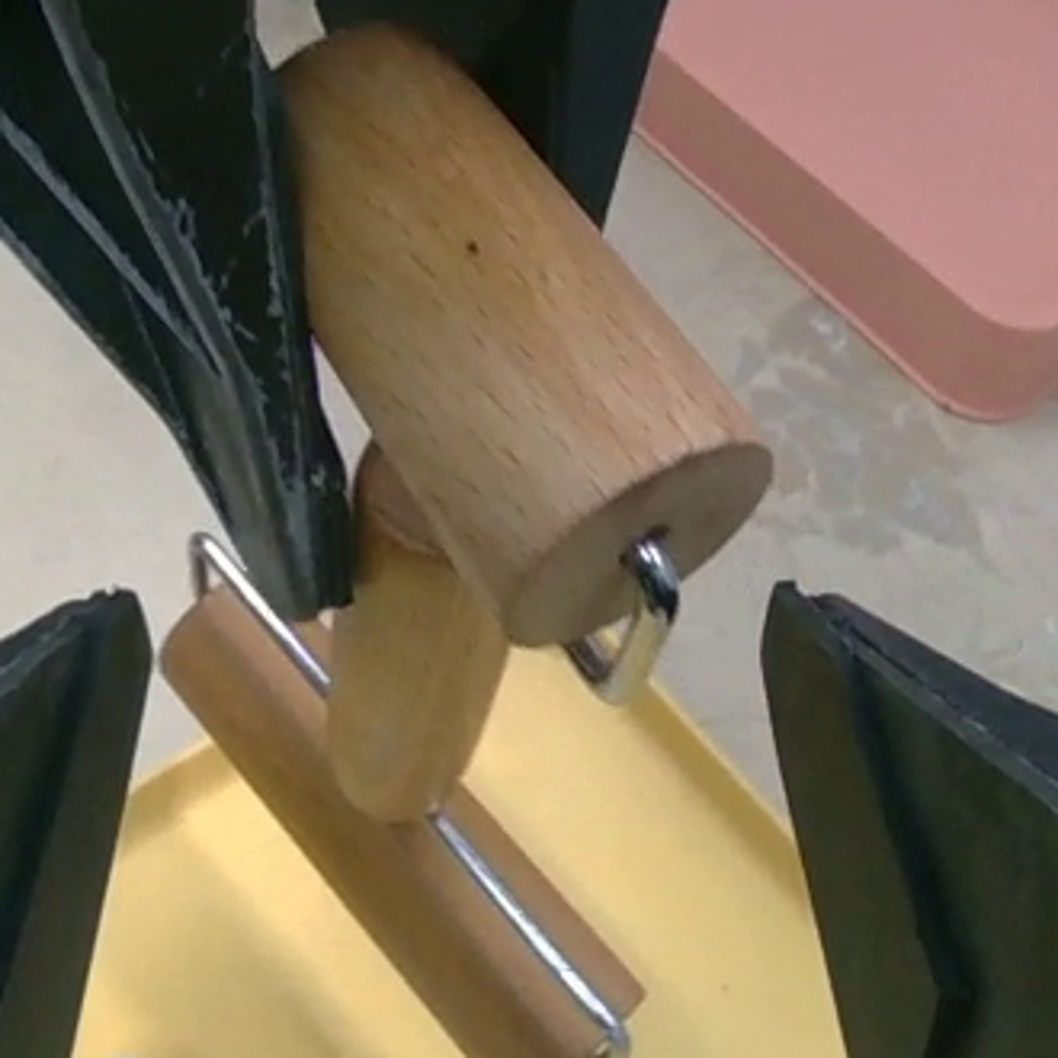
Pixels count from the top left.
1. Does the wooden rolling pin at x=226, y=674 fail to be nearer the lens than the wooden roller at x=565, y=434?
yes
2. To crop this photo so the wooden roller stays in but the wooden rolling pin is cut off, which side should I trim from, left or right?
left
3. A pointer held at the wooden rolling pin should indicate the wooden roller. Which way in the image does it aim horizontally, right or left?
right
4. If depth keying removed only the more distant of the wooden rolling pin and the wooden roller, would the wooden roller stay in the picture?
yes
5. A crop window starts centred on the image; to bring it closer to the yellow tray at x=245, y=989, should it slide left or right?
left
